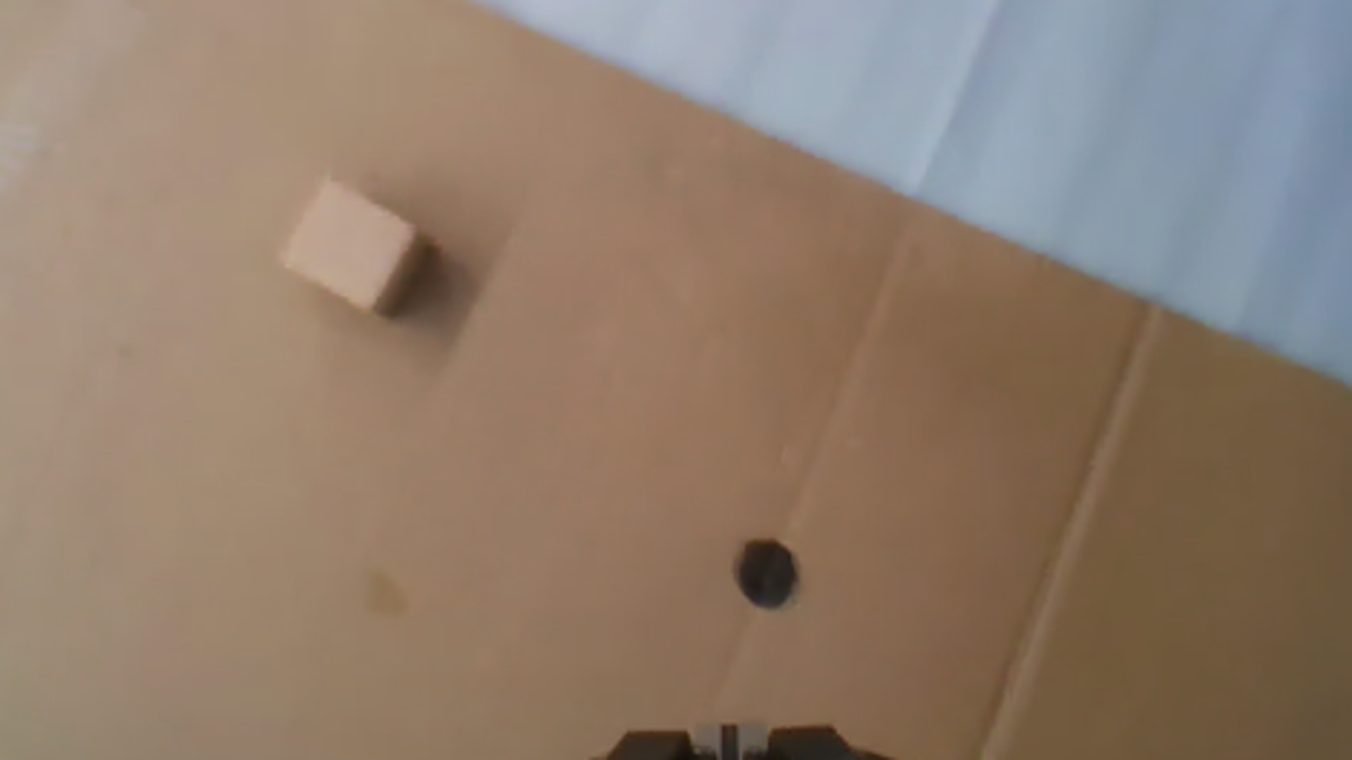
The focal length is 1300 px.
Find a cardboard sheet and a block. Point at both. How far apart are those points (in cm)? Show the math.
Cardboard sheet: pixel (280, 557), depth ≈ 40.9 cm
Block: pixel (358, 246), depth ≈ 38.4 cm
Gap in the image plane ≈ 10.0 cm
Depth gap = 40.9 − 38.4 = 2.5 cm
Total distance = √(gap in the image plane² + depth gap²) = √(10.0² + 2.5²) = 10.3 cm
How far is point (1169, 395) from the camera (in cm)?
43.2
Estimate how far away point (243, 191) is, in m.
0.41
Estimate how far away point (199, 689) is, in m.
0.41
